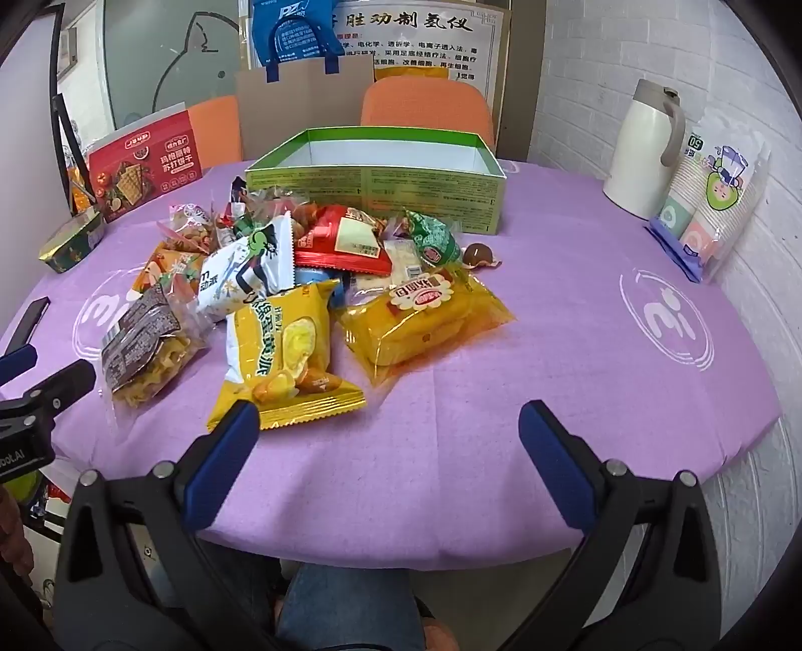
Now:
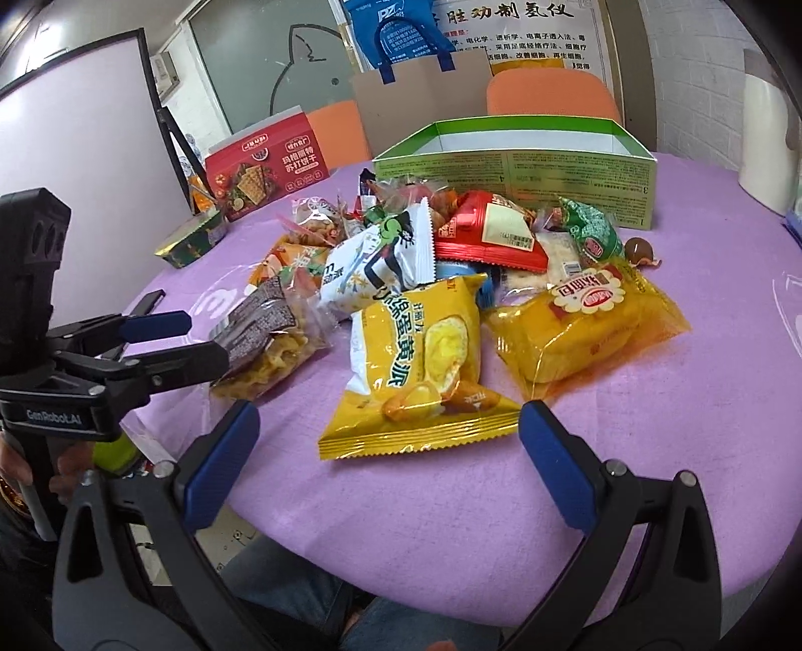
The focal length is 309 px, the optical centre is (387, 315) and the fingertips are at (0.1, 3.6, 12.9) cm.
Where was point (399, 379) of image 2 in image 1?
[265, 369]
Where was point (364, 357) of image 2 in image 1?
[237, 352]
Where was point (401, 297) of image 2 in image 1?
[265, 302]
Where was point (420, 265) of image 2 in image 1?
[282, 273]
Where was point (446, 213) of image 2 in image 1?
[306, 223]
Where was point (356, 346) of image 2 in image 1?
[231, 343]
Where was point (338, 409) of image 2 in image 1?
[219, 397]
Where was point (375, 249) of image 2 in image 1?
[244, 259]
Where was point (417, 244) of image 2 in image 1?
[280, 254]
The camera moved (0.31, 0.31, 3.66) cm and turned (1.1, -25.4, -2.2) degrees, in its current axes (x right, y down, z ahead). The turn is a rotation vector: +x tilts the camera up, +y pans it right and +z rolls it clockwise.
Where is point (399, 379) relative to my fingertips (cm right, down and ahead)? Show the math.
Match in image 1: (265, 369)
Lens distortion: too large to triangulate
Depth by eye ≈ 12.6 cm
Right of the camera = (x − centre x) × depth / focal length = (399 − 387) × 12.6 / 309 = 0.5 cm
Down from the camera = (y − centre y) × depth / focal length = (379 − 315) × 12.6 / 309 = 2.6 cm
Offset = (right, down, depth) − fingertips = (0.5, 2.6, 12.6) − (0.1, 3.6, 12.9) = (0.4, -1.0, -0.3) cm
Between the fingers? maybe
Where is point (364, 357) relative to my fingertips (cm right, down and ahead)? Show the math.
Match in image 1: (237, 352)
Lens distortion: too large to triangulate
Depth by eye ≈ 14.5 cm
Right of the camera = (x − centre x) × depth / focal length = (364 − 387) × 14.5 / 309 = -1.1 cm
Down from the camera = (y − centre y) × depth / focal length = (357 − 315) × 14.5 / 309 = 2.0 cm
Offset = (right, down, depth) − fingertips = (-1.1, 2.0, 14.5) − (0.1, 3.6, 12.9) = (-1.2, -1.6, 1.6) cm
Between the fingers? no
